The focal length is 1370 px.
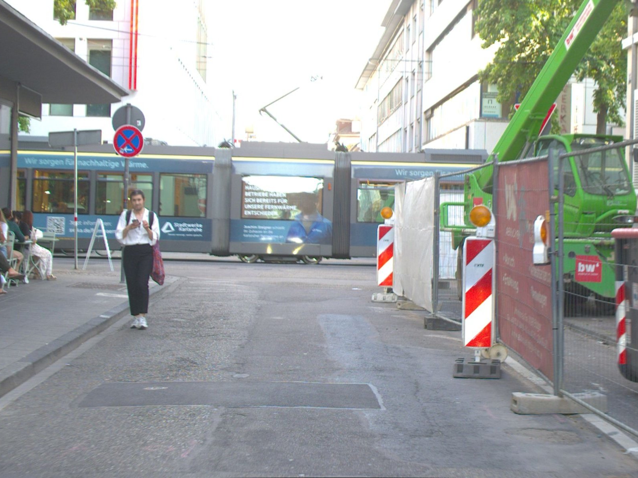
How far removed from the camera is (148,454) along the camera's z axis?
26.9 feet

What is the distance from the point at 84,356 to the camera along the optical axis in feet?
45.6

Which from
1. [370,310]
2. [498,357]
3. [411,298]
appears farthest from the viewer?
[411,298]

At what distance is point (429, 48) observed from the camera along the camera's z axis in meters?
75.3

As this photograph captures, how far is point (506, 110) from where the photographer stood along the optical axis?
5027cm

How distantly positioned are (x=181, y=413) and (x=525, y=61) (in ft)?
122

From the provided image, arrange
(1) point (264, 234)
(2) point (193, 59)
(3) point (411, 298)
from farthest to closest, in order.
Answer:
(2) point (193, 59) → (1) point (264, 234) → (3) point (411, 298)

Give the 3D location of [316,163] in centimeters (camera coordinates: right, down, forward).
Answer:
(-8, -215, 3905)

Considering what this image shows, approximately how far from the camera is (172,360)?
43.0 ft

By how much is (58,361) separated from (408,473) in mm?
5866

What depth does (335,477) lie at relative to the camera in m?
7.66

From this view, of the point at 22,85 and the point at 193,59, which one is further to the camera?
the point at 193,59

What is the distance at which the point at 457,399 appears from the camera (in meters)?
11.3

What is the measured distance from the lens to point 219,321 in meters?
17.9

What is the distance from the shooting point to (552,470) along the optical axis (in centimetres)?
828

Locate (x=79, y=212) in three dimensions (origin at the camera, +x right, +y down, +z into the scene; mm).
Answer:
(-6820, -757, 38893)

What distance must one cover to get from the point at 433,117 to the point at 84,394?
59719 millimetres

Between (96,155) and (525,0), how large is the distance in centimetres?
1489

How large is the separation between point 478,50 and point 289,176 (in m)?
16.8

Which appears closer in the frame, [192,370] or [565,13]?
[192,370]

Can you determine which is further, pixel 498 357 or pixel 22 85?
pixel 22 85

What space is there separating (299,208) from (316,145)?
192cm

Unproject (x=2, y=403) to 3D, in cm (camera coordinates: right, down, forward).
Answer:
(-247, 128, 1069)
